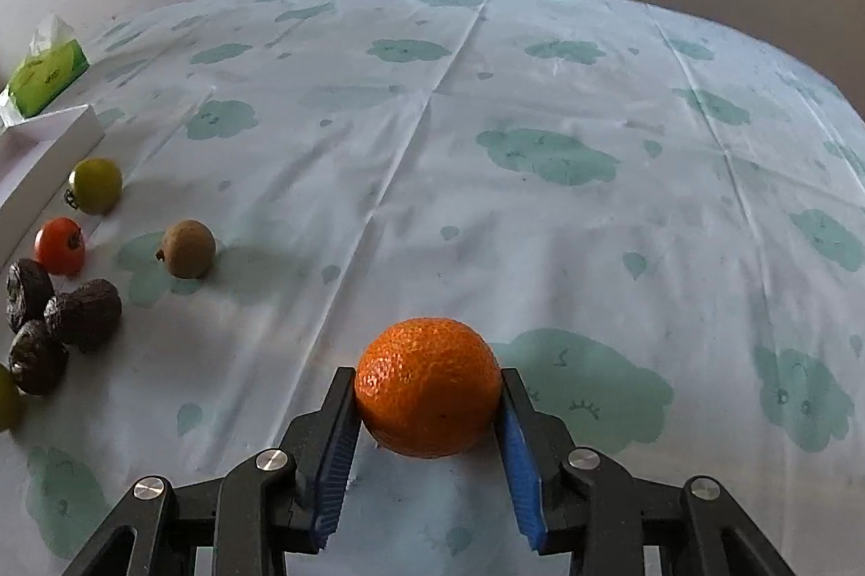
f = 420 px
1. If a sideways scanning beam hits the orange near (427, 386) after the brown kiwi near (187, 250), is it travelling toward the right or left?
right
2. Which side of the brown kiwi, right or left in the camera view, faces away from the orange near (427, 386)?
left
3. Using a heat-style depth colormap where near is light and far is dark, would the orange near (427, 386) or the green tomato near (95, 182) be the lighter patch? Answer the green tomato near (95, 182) or the orange near (427, 386).
the orange
4. If a scanner read this picture from top to bottom, which of the orange near (427, 386) or the brown kiwi would get scanned last?
the orange
